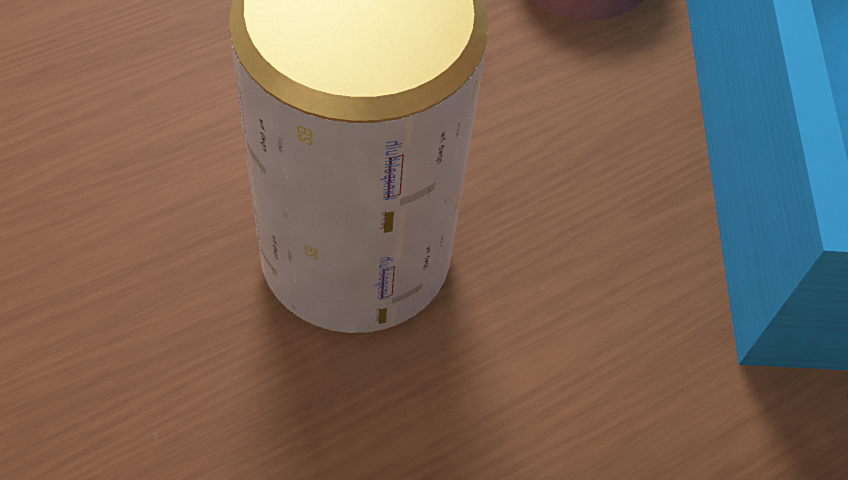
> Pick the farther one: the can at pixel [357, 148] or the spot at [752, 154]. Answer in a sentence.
That would be the spot at [752, 154].
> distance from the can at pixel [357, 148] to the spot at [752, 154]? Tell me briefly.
Estimated: 15.7 centimeters.
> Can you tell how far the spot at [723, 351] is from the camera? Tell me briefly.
36.0 centimeters, roughly.
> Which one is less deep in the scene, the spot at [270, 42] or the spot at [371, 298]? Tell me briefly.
Closer: the spot at [270, 42]
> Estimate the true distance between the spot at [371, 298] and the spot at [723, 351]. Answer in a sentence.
It comes to 12.4 centimeters.
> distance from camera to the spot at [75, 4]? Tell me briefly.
Close to 42.3 centimeters.
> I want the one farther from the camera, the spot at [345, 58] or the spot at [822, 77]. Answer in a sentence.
The spot at [822, 77] is the farther one.
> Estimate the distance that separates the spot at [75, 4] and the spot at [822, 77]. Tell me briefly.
Looks like 28.3 centimeters.
